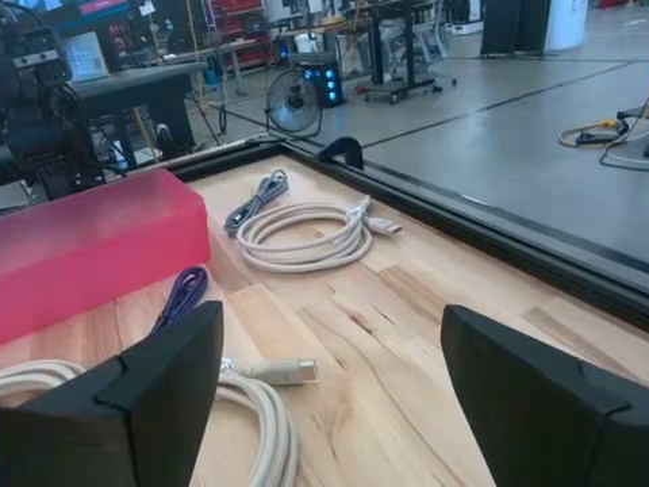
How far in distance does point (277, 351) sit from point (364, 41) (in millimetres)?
5521

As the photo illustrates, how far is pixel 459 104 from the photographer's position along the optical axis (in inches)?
177.41

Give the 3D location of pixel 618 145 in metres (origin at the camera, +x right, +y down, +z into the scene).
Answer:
(1.950, -0.652, 3.061)

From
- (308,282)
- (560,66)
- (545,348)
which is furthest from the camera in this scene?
(560,66)

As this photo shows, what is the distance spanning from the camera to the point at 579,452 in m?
0.066

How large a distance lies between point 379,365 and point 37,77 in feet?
1.577

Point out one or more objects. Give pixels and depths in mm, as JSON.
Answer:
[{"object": "coils", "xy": [275, 425], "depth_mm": 260}]

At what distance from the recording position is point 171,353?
74 millimetres

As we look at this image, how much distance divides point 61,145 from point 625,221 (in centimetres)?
240.1

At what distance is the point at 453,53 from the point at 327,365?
20.868ft

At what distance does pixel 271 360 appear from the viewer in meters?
0.328

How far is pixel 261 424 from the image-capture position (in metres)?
0.260

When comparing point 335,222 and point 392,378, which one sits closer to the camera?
point 392,378

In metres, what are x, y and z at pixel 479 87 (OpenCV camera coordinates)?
(1.698, -1.722, 4.980)

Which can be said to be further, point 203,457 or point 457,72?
point 457,72

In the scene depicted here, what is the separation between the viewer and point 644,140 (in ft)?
10.017

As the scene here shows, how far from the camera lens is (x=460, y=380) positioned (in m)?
0.099

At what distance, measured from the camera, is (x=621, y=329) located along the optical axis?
1.028ft
